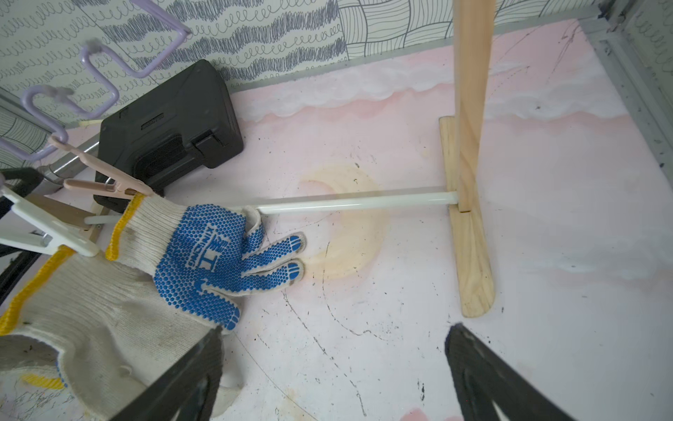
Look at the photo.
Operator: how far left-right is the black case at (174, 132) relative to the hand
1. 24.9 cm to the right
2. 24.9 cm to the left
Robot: 2
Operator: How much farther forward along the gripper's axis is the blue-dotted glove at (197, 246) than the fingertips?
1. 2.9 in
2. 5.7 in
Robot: 2
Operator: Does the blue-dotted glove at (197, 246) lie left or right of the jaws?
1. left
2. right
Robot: 1
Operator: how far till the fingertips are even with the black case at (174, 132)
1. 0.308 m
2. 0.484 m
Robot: 1
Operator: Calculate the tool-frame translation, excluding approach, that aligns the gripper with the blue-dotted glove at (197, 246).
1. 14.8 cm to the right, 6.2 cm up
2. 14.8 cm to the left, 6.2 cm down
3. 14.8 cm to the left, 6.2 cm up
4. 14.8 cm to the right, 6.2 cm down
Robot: 2
